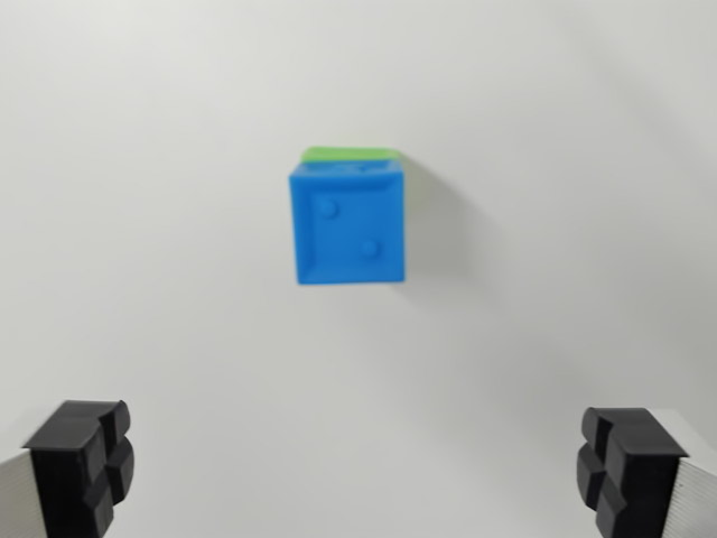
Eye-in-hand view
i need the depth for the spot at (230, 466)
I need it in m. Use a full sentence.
From where the picture was taken, the spot at (230, 466) is about 0.418 meters away.
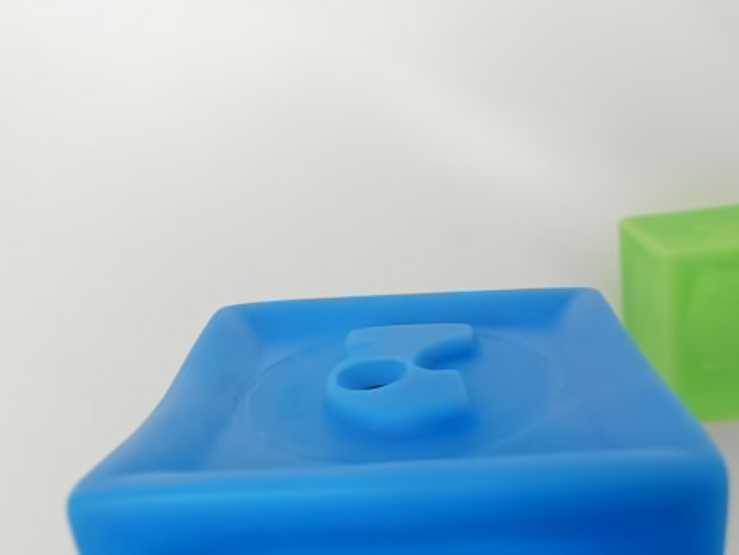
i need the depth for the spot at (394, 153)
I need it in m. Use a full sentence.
From where the picture was taken, the spot at (394, 153) is about 0.265 meters away.
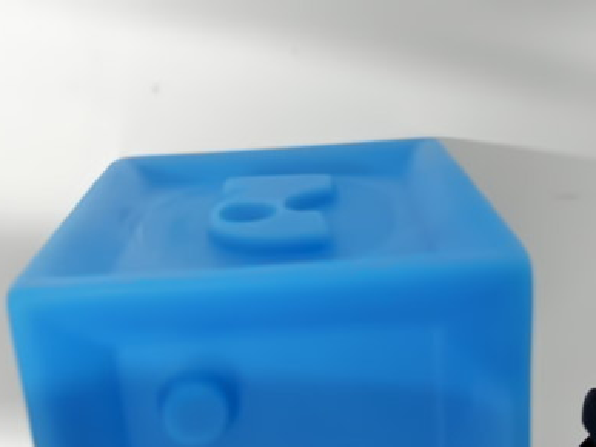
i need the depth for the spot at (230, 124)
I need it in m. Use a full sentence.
From where the picture was taken, the spot at (230, 124) is about 0.121 meters away.
